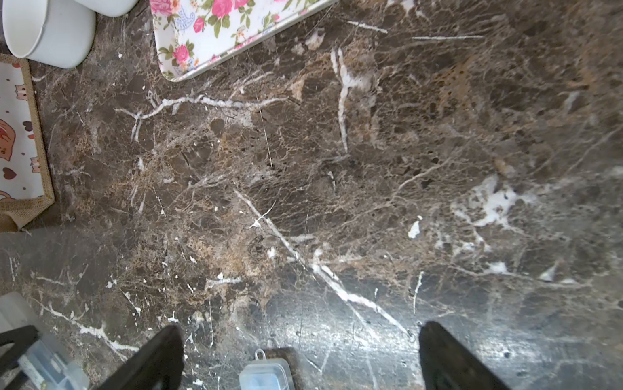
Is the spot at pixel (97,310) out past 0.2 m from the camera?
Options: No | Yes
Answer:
Yes
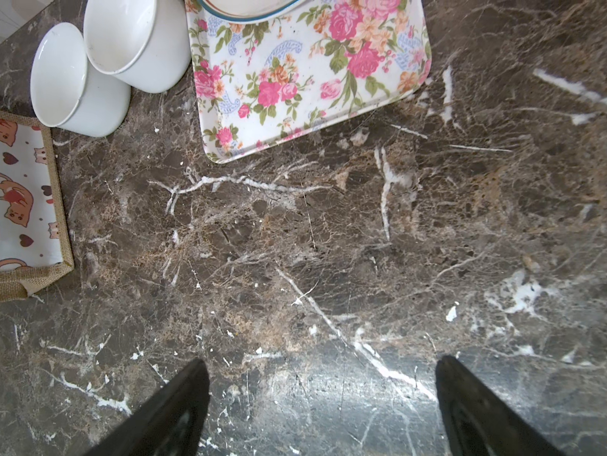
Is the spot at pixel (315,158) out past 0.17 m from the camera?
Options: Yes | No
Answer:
Yes
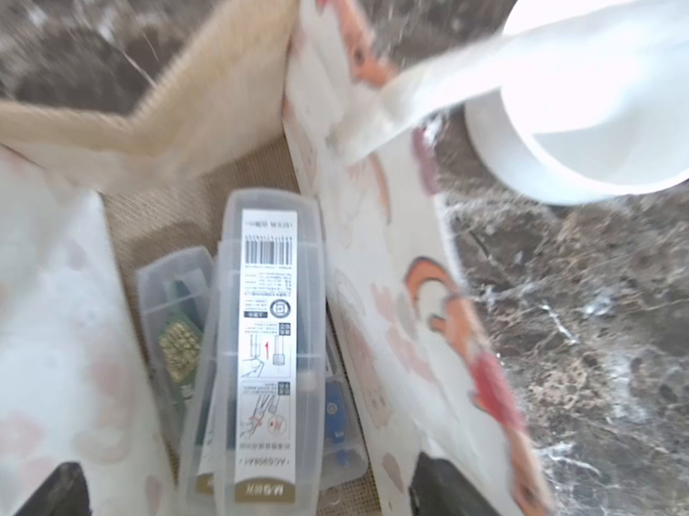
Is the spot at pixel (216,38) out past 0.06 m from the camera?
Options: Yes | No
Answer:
Yes
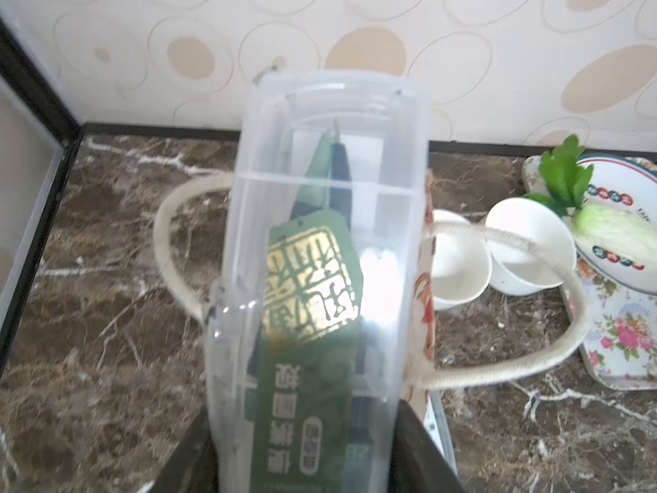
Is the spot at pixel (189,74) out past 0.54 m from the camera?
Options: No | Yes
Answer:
No
